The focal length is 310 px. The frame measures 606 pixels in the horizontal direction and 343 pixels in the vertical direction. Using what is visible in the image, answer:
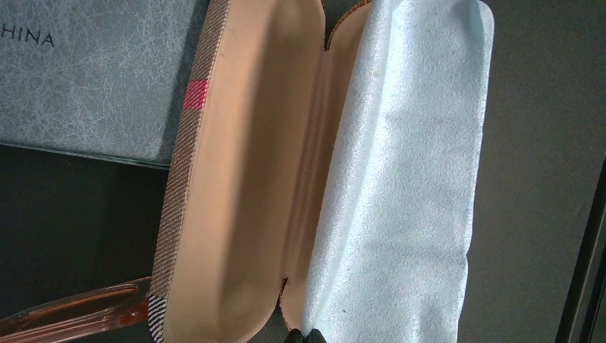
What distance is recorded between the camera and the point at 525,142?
18.9 centimetres

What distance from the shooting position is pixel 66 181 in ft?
0.420

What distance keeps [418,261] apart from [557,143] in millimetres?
151

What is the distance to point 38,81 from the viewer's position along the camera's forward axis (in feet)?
0.319

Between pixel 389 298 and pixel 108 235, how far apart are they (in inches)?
4.66

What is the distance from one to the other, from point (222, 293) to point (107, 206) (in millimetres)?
62

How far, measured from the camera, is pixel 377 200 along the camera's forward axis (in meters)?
0.116

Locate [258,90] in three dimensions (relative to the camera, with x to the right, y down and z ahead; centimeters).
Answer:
(-1.9, -3.4, 12.6)

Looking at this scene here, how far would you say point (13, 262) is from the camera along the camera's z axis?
0.124 metres

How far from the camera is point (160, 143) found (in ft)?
0.349

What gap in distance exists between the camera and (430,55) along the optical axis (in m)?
0.120

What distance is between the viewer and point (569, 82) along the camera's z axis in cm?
19.8

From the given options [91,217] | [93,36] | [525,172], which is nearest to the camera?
[93,36]

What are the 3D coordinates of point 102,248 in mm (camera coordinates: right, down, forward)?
(-87, 32, 131)

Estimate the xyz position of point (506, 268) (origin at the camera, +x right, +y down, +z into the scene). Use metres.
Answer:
(0.120, 0.057, 0.185)

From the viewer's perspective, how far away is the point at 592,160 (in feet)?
0.666

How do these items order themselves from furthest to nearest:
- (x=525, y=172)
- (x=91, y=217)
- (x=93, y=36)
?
(x=525, y=172) → (x=91, y=217) → (x=93, y=36)

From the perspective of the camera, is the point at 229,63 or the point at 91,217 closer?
the point at 229,63

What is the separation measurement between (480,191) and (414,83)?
0.096 meters

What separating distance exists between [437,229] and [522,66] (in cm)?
13.9

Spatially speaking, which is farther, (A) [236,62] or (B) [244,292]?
(B) [244,292]

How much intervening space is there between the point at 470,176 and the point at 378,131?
0.132ft

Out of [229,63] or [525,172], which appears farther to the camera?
[525,172]
